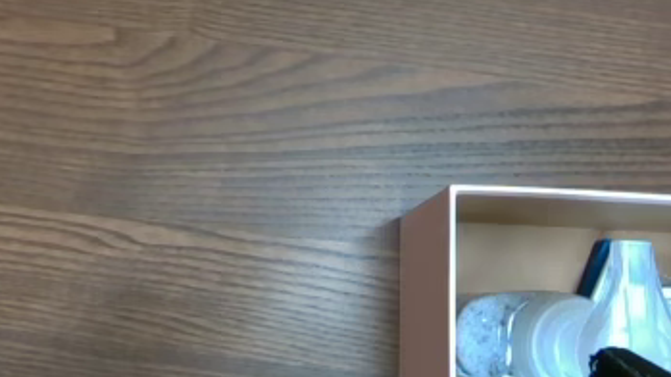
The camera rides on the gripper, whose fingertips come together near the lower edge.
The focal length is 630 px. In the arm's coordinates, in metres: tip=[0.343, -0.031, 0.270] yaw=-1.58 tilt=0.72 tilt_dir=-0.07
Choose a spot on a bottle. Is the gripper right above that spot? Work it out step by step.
Bottle: at (527, 335)
Spot straight below the gripper: (256, 331)
Gap right in the image ≈ 0.109 m
Gap up in the image ≈ 0.002 m
Image right, in the arm's axes = (cos(yaw), sin(yaw)) = (cos(-1.58), sin(-1.58)) = (-0.009, -1.000)
Image up, in the arm's axes = (-sin(yaw), cos(yaw)) = (1.000, -0.009)
Move = gap right × image right + gap up × image up = 0.109 × (-0.009, -1.000) + 0.002 × (1.000, -0.009) = (0.001, -0.109) m
Goal = tip + move = (0.343, -0.031) + (0.001, -0.109) = (0.344, -0.140) m
Length of the move = √(0.001² + (-0.109)²) = 0.109 m
Lined up (within 0.02 m)? 0.109 ≥ 0.02, so no
